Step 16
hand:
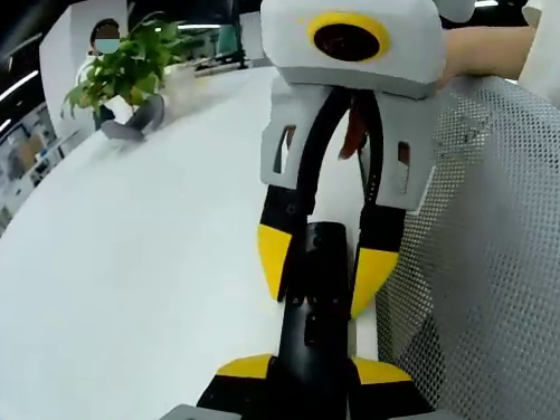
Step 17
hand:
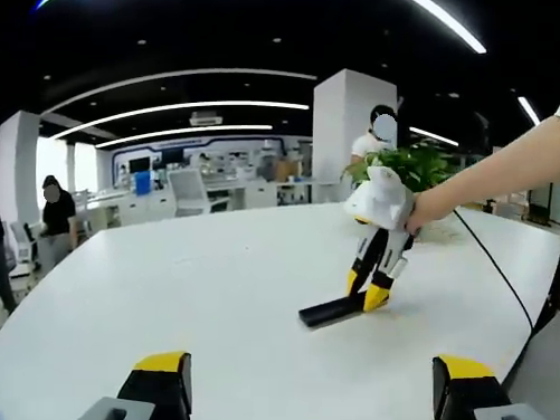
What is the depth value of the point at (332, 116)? 3305 millimeters
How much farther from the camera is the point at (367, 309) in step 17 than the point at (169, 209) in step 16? 62 millimeters
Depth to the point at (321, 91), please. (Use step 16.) 115 millimeters
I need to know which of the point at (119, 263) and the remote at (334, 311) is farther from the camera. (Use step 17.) the point at (119, 263)
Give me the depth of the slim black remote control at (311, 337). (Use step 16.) 112 millimeters
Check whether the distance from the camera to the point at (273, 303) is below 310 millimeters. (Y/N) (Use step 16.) Y
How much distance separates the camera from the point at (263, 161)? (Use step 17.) 3372 millimeters
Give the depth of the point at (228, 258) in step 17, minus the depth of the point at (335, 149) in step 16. 256 millimeters
